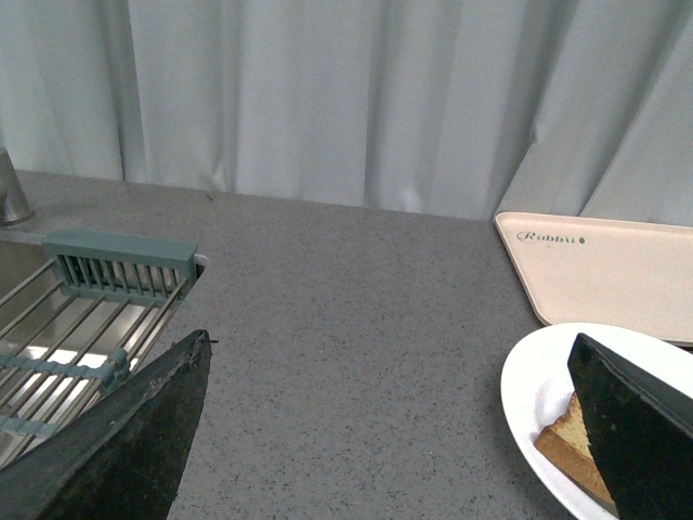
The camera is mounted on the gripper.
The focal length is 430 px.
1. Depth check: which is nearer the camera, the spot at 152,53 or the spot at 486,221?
The spot at 152,53
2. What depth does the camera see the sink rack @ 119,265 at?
555 mm
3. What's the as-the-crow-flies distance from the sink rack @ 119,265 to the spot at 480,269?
467 mm
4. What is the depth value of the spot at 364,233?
624 mm
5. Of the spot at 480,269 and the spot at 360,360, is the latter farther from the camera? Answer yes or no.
No
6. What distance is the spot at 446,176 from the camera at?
638 mm
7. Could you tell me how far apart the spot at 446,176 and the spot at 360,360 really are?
346 mm
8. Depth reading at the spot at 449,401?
376 mm
